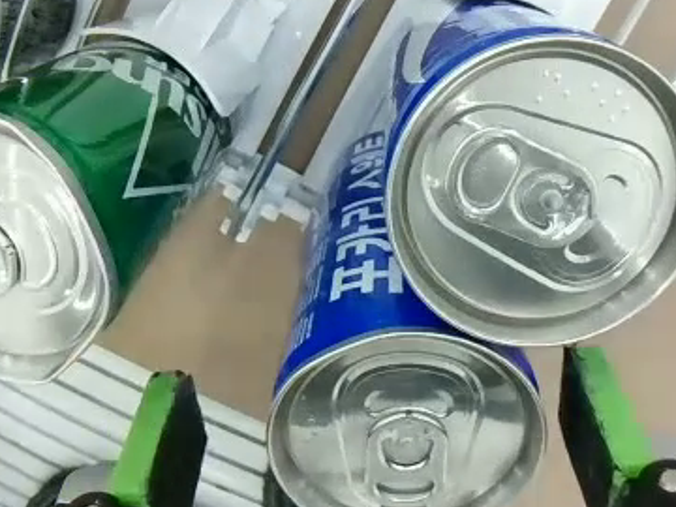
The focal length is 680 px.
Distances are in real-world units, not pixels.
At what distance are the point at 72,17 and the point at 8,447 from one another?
0.429 m

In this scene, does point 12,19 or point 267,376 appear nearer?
point 12,19

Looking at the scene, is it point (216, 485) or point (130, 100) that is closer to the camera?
point (130, 100)

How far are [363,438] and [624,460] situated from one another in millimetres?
46

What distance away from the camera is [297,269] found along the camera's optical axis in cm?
26.6

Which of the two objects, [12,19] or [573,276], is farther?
[12,19]

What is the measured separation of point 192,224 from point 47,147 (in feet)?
0.526

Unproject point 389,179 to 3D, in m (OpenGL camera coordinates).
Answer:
(0.007, 0.011, -0.098)

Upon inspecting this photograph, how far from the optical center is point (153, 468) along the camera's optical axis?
0.118 metres

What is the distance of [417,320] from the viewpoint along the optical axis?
0.113 metres

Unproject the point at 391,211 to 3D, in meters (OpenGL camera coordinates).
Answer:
(0.008, 0.006, -0.099)

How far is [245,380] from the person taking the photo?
28.9 centimetres

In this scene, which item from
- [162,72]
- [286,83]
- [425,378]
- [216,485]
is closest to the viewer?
[425,378]

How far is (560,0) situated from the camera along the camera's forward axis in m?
0.209

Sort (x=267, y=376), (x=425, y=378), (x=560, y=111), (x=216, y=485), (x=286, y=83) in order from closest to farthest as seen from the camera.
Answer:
1. (x=560, y=111)
2. (x=425, y=378)
3. (x=286, y=83)
4. (x=267, y=376)
5. (x=216, y=485)

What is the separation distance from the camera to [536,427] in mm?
119

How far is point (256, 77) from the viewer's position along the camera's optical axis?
0.215 m

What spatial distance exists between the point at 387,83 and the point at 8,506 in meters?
0.536

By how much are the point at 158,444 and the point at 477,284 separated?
6.7 centimetres

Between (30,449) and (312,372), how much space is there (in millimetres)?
492

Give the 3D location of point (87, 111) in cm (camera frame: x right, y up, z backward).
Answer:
(-4.6, 2.5, -11.7)

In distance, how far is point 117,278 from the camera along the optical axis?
0.111 m

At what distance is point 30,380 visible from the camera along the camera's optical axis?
0.118 meters
